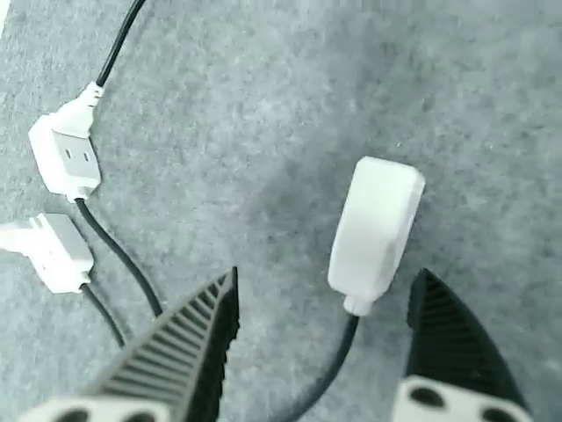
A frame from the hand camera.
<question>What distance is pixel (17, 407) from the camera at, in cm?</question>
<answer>approx. 24.7 cm</answer>
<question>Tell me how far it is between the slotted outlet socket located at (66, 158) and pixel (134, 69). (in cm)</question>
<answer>approx. 5.8 cm</answer>
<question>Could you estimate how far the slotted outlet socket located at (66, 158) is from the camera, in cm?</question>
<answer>approx. 20.4 cm</answer>
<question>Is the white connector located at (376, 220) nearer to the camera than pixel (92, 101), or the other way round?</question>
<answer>the white connector located at (376, 220)</answer>
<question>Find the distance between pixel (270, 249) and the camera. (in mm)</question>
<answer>approx. 168 mm</answer>
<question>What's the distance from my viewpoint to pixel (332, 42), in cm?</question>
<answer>approx. 15.5 cm</answer>
